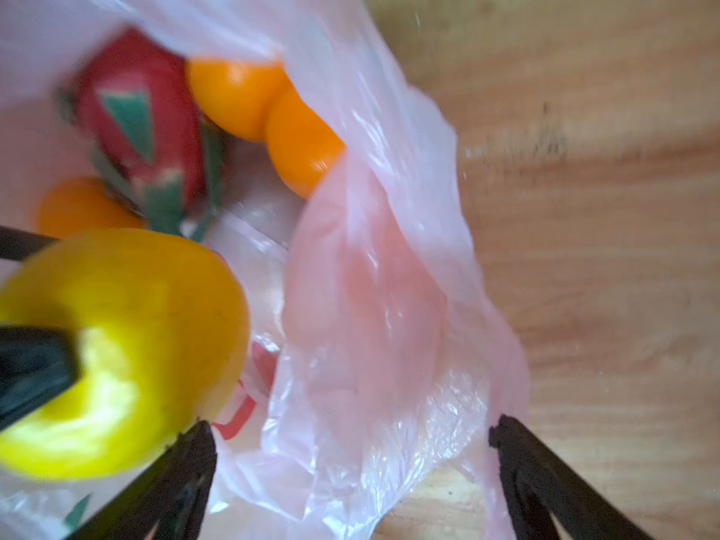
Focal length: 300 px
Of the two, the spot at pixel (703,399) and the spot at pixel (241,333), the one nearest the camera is the spot at pixel (241,333).
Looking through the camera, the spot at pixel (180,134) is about 190mm away.
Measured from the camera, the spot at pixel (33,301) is 78mm away.
